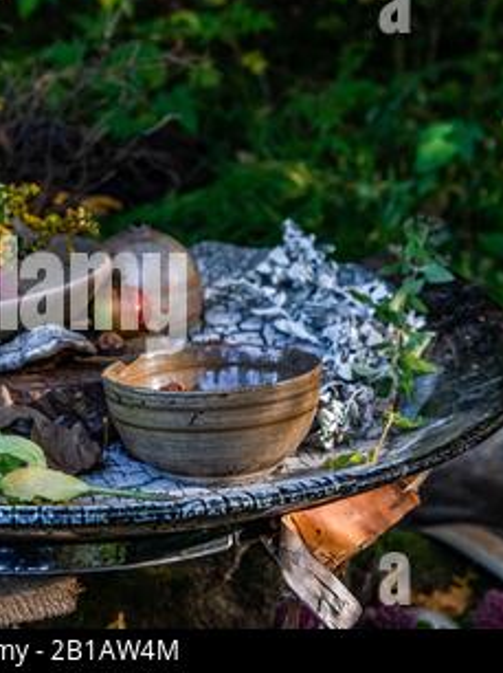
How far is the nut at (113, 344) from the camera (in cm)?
256.9
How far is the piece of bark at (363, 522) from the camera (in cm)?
232.2
